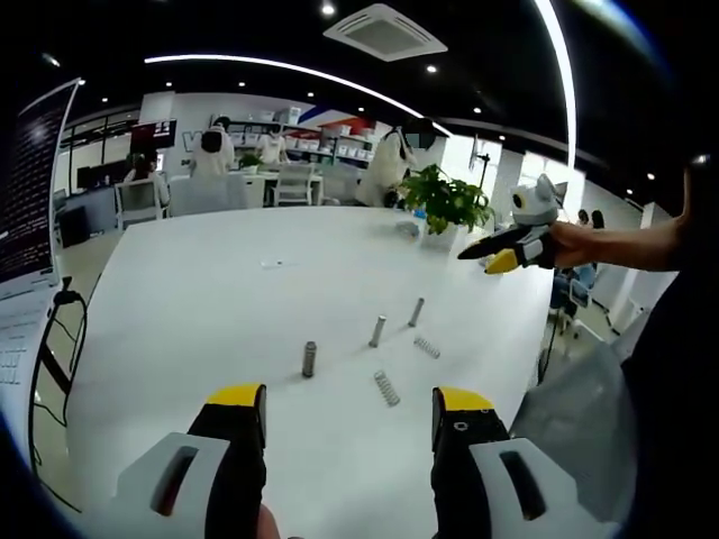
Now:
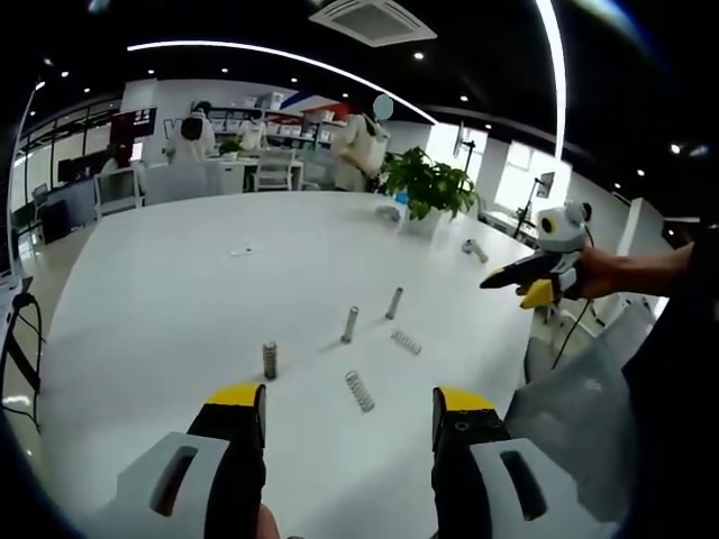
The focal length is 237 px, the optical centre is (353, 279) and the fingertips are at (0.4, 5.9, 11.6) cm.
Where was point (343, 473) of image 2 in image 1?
[365, 474]
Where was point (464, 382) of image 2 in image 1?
[476, 385]
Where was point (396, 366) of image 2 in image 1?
[417, 369]
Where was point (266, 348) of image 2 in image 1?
[307, 348]
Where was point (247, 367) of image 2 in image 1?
[283, 366]
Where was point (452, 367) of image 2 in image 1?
[467, 371]
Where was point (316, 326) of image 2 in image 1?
[344, 332]
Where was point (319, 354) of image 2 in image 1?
[349, 356]
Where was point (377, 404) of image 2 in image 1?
[402, 401]
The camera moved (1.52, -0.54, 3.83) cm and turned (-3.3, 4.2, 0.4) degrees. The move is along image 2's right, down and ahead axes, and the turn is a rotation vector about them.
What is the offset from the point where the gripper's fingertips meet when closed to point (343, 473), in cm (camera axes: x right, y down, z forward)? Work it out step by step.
Match in image 1: (365, 474)
Lens distortion: too large to triangulate
Depth by eye ~ 17.2 cm
Right of the camera ~ -1.0 cm
Down from the camera ~ 18.6 cm
From the fingertips = (right, down, depth) - fingertips = (-1.0, 18.6, 17.2) - (0.4, 5.9, 11.6) = (-1.4, 12.7, 5.6) cm
Between the fingers? no
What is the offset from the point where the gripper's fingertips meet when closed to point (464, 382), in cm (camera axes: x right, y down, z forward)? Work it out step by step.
Match in image 1: (476, 385)
Lens distortion: too large to triangulate
Depth by eye ~ 30.0 cm
Right of the camera ~ 16.3 cm
Down from the camera ~ 15.1 cm
From the fingertips = (right, down, depth) - fingertips = (16.3, 15.1, 30.0) - (0.4, 5.9, 11.6) = (15.9, 9.2, 18.4) cm
Between the fingers? no
